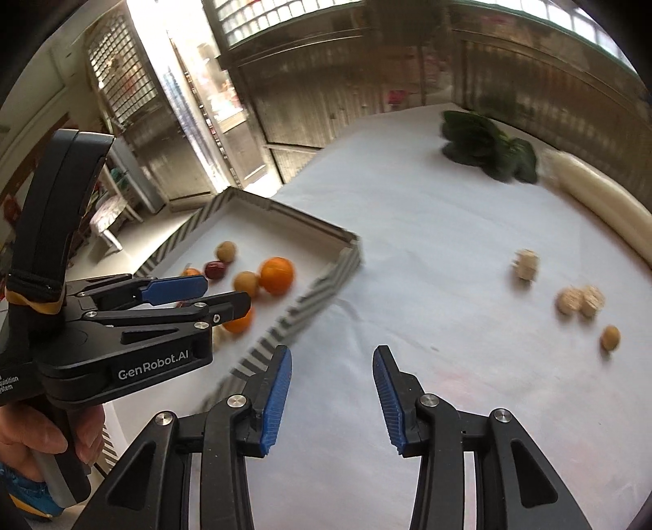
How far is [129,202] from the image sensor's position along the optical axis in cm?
215.3

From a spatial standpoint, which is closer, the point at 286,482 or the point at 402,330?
the point at 286,482

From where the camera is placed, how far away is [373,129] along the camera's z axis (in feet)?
1.330

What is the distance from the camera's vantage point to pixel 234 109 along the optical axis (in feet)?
4.806

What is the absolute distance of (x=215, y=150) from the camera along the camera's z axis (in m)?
1.552

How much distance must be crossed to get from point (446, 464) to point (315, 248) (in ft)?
0.744

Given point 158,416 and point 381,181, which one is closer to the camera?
point 158,416

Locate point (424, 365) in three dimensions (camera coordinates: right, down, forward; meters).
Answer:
(0.072, 0.056, 0.171)

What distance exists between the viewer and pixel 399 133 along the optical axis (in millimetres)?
379

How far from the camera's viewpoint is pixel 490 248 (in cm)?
21.3

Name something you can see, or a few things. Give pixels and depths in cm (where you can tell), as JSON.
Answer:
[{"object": "striped tray", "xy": [318, 302], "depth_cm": 20.3}, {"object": "small brown fruit", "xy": [610, 337]}]

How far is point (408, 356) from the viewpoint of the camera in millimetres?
178

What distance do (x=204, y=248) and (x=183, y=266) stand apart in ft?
0.123

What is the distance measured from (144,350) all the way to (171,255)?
269 mm

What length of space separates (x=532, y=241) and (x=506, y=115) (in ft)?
1.265

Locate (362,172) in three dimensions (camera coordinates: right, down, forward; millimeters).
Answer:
(48, -163, 322)

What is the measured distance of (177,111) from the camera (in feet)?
3.731
